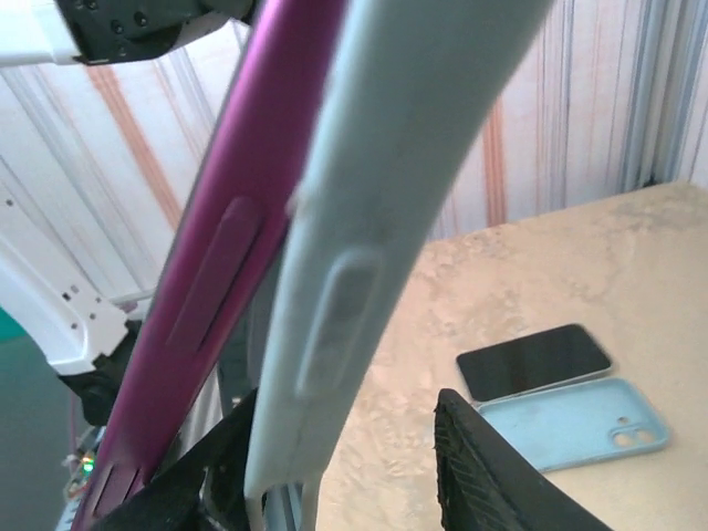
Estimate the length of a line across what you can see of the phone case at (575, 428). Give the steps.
Real size: about 7.7 cm
Edge pixels: (567, 386), (582, 464)
Size in pixels = sqrt((582 - 567)^2 + (464 - 386)^2) = 79 px
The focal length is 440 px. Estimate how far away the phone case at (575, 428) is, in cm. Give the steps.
Distance = focal length * real size / size in pixels = 440 * 7.7 / 79 = 42.9 cm
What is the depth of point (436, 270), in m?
0.64
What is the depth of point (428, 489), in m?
0.39
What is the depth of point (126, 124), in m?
0.62
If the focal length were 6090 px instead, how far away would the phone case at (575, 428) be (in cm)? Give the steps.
Distance = focal length * real size / size in pixels = 6090 * 7.7 / 79 = 593.6 cm
